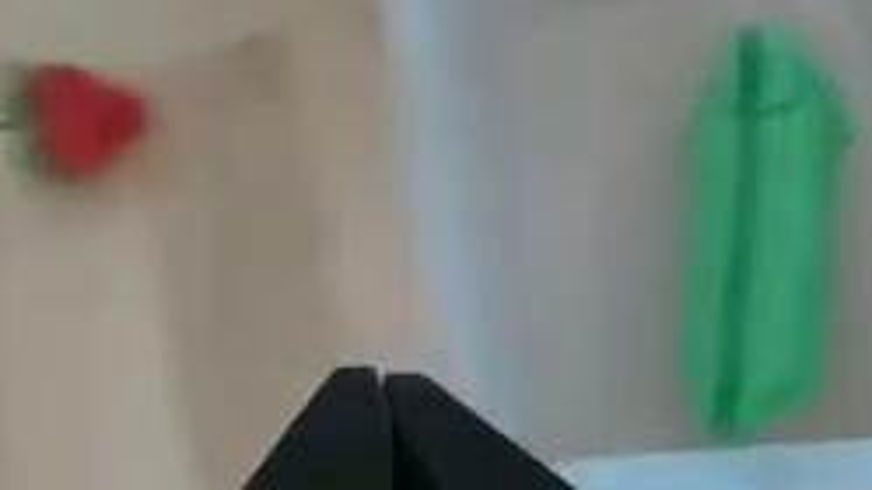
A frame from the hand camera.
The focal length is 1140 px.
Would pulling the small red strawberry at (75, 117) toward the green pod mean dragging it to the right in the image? yes
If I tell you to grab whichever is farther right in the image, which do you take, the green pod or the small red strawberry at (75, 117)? the green pod
